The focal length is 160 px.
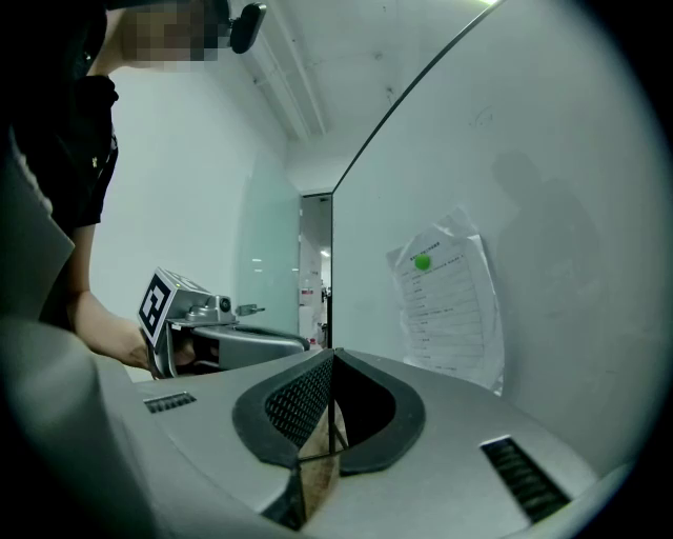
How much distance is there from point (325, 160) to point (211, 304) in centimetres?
233.9

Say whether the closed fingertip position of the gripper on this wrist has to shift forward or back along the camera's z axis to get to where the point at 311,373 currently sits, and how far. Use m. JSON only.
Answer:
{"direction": "back", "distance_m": 0.028}

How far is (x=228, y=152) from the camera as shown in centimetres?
104.9

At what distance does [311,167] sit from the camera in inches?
76.80

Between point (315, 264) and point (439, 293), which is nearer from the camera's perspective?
point (439, 293)

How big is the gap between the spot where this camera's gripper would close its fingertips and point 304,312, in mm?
2196

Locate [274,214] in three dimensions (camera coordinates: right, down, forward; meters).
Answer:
(-0.607, -0.524, 1.452)

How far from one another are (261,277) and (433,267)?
1.26 meters

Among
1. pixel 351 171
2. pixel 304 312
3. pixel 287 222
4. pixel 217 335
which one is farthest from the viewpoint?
pixel 304 312

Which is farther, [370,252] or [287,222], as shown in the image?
[287,222]

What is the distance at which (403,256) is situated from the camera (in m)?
0.34

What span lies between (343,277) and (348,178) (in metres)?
0.44

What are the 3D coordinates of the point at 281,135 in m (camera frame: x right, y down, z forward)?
(-0.818, -1.942, 1.859)

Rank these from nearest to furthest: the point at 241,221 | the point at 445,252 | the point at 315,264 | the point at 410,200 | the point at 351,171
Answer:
the point at 445,252 → the point at 410,200 → the point at 351,171 → the point at 241,221 → the point at 315,264

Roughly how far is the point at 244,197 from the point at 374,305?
4.890 feet

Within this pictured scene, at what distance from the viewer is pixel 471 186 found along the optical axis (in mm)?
191

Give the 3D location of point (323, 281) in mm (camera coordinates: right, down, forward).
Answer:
(-235, 236, 2685)

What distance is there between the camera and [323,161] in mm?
1939

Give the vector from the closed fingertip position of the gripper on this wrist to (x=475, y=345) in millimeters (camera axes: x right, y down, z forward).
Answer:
(209, 61, 67)

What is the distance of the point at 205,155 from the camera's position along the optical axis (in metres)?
0.84

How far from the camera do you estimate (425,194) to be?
28.4 centimetres

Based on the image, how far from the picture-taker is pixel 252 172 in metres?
1.15

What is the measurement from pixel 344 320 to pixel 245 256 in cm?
90.1

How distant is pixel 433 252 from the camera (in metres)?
0.27

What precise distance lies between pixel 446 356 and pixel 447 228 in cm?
21.8

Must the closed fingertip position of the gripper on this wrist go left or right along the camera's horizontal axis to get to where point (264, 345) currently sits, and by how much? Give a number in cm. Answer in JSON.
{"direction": "left", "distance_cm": 4.8}

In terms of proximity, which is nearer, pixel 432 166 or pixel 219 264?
pixel 432 166
